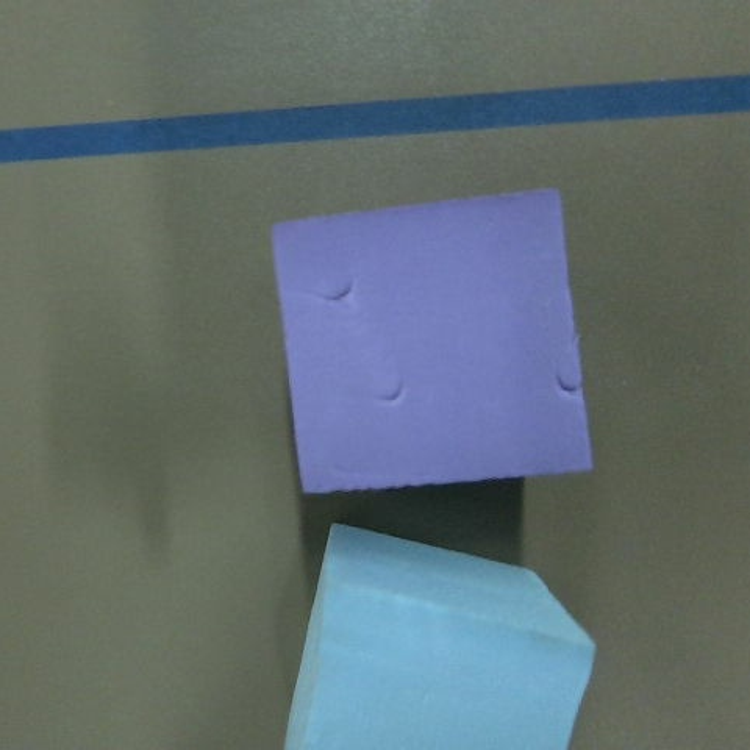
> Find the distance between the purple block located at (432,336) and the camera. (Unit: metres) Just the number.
0.175
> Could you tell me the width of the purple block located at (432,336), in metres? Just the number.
0.069
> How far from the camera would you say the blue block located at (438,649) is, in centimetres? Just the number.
17.1
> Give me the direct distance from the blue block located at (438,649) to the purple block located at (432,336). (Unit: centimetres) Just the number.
7.5
